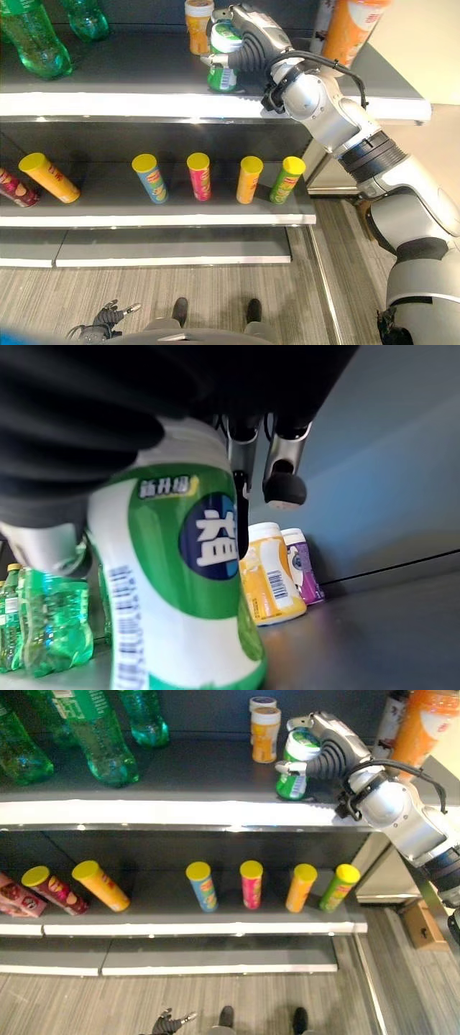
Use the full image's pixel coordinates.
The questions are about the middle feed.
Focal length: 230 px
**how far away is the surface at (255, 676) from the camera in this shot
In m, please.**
0.078 m.

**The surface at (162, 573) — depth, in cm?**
7.0 cm.

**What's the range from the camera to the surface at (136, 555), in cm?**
7.1 cm.

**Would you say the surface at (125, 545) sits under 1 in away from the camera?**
Nope.

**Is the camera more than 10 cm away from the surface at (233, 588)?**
Nope.

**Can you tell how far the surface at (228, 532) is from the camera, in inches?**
3.2 in.

